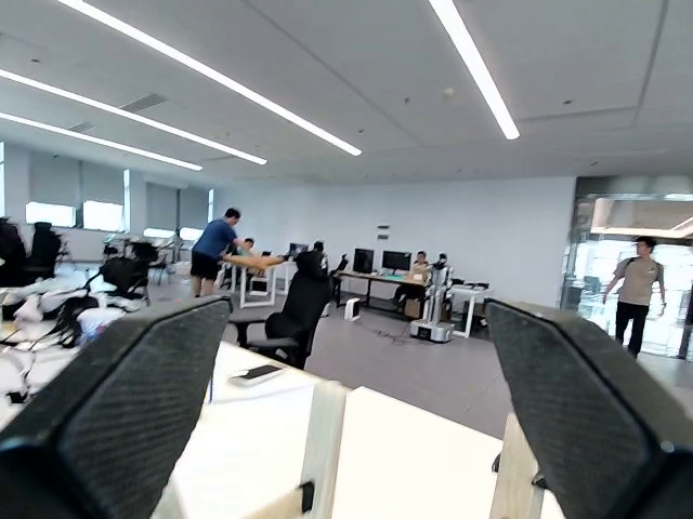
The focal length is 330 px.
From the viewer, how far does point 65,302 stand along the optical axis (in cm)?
121.6

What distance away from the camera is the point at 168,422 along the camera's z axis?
6.5cm

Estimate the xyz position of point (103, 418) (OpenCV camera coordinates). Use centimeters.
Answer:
(-3.8, 2.0, 4.9)

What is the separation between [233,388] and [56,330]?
2.333 ft

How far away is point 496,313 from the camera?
86 millimetres

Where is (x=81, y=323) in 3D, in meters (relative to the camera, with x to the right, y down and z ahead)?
(-0.688, 0.103, 0.830)

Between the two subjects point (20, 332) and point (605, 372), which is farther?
point (20, 332)

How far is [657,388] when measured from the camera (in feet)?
0.166

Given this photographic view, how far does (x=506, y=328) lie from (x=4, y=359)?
47.90 inches

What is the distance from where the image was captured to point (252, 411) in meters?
0.744

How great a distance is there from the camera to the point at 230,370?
951 millimetres

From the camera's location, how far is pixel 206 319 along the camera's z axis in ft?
0.267

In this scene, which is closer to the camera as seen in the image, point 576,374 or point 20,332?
point 576,374

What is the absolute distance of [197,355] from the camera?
77mm

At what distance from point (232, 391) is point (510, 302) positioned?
0.858m

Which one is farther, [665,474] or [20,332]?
[20,332]

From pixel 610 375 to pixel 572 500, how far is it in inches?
0.99

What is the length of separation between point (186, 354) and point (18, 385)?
3.185ft

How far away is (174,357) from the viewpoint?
68mm

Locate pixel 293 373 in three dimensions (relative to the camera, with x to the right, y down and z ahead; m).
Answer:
(-0.175, 0.268, 0.967)

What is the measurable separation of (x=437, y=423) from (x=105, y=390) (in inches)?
31.62
